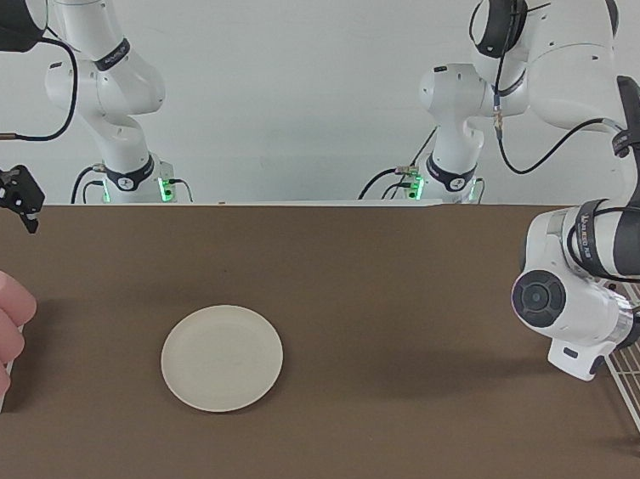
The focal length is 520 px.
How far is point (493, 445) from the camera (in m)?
0.91
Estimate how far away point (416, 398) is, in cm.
96.3
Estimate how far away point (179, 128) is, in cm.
177.9
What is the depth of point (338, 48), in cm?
158.3
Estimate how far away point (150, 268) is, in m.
1.13
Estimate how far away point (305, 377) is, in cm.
98.5
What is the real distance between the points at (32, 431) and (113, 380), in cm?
15.7
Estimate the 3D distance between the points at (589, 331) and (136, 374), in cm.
74.8
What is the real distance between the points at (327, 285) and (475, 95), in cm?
51.8
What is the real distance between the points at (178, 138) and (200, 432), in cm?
123.6
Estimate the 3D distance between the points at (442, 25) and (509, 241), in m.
0.75
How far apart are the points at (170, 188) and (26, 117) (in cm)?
71.5
